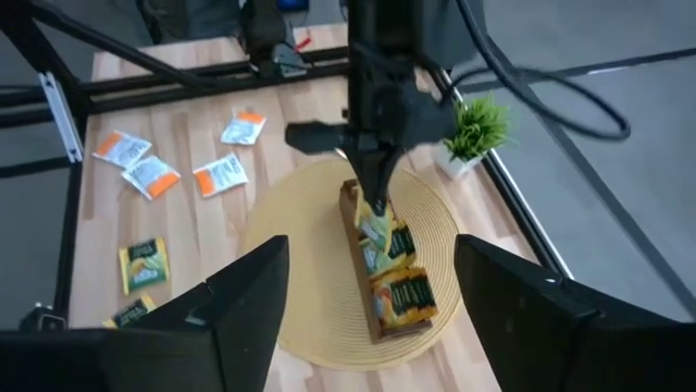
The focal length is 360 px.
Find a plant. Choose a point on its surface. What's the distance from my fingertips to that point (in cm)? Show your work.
Where the fingertips would meet: pixel (380, 252), depth ≈ 10.9 cm
Plant: pixel (482, 118), depth ≈ 56.0 cm
Forward = object depth − fingertip depth = 56.0 − 10.9 = 45.1 cm
Right of the fingertips ≈ 20.5 cm
Down from the fingertips ≈ -13.6 cm
Total distance = √(forward² + right² + down²) = √(45.1² + 20.5² + (-13.6)²) = 51.4 cm
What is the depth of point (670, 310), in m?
1.446
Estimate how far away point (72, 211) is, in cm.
58.1
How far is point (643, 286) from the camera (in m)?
1.494
